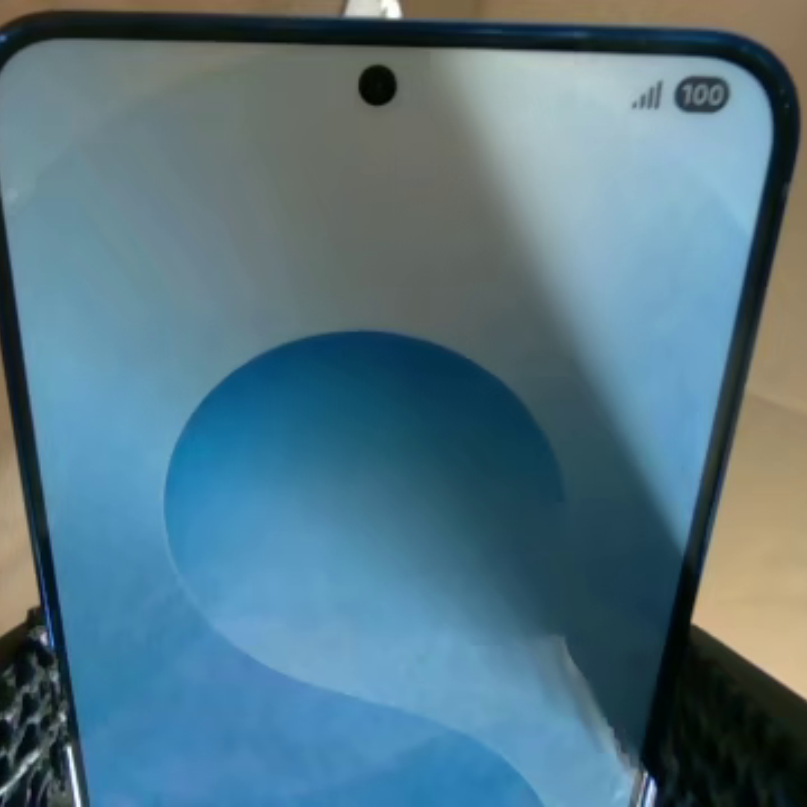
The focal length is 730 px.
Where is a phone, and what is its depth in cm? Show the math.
Location: (382, 243)
Edge pixels: (12, 408), (734, 412)
Span in pixels = sqrt((734 - 12)^2 + (412 - 408)^2) = 722 px
True span: about 7.6 cm
Depth = focal length * true span / span in pixels = 730 * 7.6 / 722 = 7.7 cm
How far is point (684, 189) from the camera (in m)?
0.068
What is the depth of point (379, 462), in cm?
7.9
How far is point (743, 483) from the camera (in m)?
0.855
